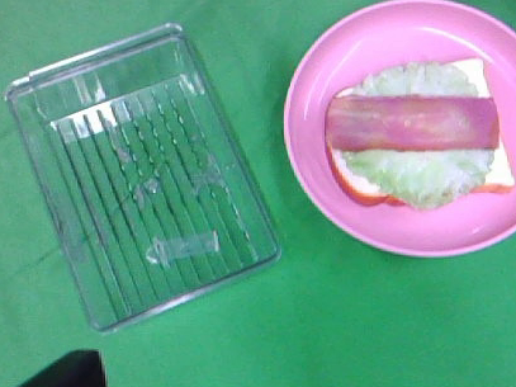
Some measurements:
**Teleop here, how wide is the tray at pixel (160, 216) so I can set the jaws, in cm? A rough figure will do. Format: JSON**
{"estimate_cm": 15}

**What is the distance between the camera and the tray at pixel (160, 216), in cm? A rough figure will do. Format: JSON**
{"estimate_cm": 47}

